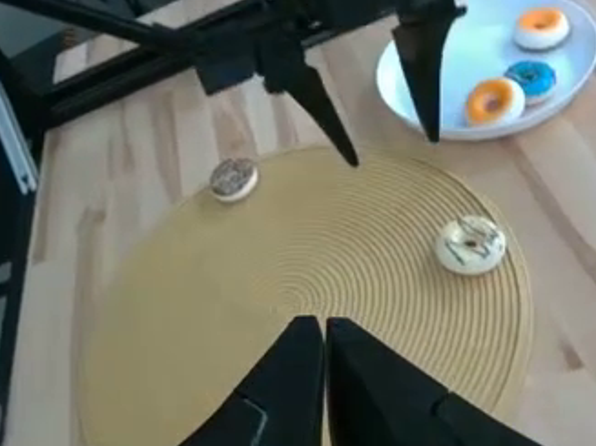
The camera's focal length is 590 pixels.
Q: How much distance separates the camera from the surface at x=529, y=155 (cm)? A rough figure will do.
A: 50
Q: depth of the surface at x=81, y=137
(Unit: cm) A rough figure will do.
A: 74
Q: distance from camera to the surface at x=474, y=66 (cm)? A rough figure will do.
A: 58
Q: camera to the surface at x=534, y=341 distance pls
(Unit: cm) A rough figure will do.
A: 40
Q: Depth-wise, how much farther is the surface at x=184, y=97 than the surface at x=545, y=252 (cm)? A rough figure will do.
A: 28
